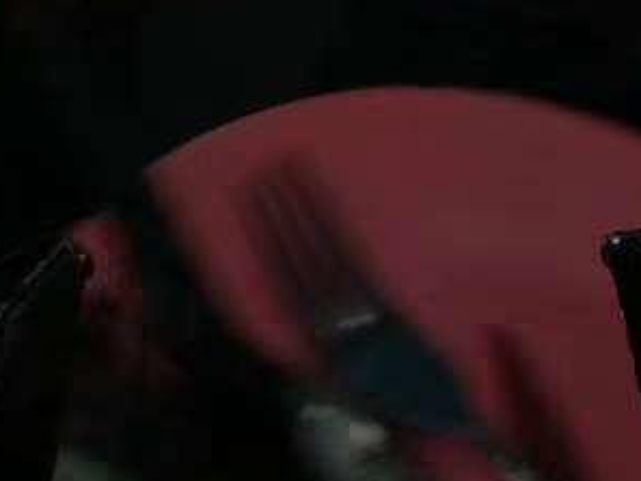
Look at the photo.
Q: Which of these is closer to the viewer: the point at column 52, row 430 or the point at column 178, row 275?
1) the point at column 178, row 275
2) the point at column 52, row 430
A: 2)
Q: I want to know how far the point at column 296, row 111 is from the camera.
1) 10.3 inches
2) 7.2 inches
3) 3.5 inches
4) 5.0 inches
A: 2)
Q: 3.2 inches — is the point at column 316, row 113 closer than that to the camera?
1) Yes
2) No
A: 2)
